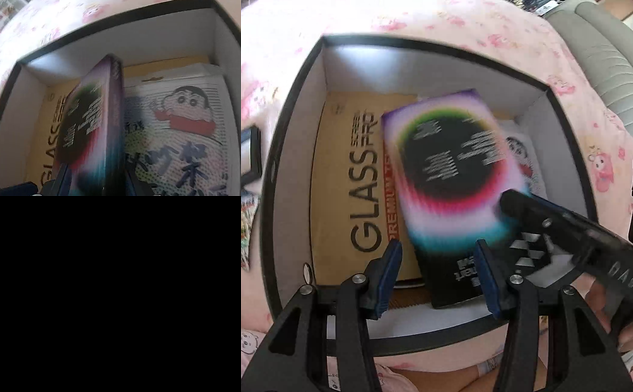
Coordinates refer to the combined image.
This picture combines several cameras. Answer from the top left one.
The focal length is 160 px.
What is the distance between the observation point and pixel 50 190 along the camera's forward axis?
0.246ft

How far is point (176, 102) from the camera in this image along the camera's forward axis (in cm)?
15.5

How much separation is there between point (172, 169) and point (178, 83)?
0.288ft

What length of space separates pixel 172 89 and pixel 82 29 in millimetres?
128

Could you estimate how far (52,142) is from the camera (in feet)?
0.654

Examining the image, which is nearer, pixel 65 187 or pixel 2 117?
pixel 65 187

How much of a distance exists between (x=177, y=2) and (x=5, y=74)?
54.3 centimetres

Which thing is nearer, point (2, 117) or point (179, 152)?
point (179, 152)

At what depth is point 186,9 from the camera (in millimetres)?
151

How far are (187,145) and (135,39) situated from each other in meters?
0.135

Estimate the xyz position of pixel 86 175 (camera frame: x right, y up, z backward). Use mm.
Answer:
(-24, -56, -106)

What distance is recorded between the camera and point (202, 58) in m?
0.186

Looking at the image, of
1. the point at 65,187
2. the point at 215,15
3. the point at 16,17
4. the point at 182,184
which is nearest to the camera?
the point at 65,187

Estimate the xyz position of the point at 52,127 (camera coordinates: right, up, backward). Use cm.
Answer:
(-9.6, -4.0, -21.2)

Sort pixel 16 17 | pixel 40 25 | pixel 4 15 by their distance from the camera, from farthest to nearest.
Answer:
pixel 4 15
pixel 16 17
pixel 40 25

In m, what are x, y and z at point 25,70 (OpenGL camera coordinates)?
(-0.146, 0.049, -0.224)

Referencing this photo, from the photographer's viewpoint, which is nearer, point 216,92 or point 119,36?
point 216,92

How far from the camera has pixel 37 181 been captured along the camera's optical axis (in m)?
0.176

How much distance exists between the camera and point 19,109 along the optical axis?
0.203 metres

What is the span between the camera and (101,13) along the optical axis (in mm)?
360

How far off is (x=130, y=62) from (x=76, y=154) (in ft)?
0.462

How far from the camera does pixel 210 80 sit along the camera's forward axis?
6.00 inches

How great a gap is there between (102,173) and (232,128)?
0.119 metres
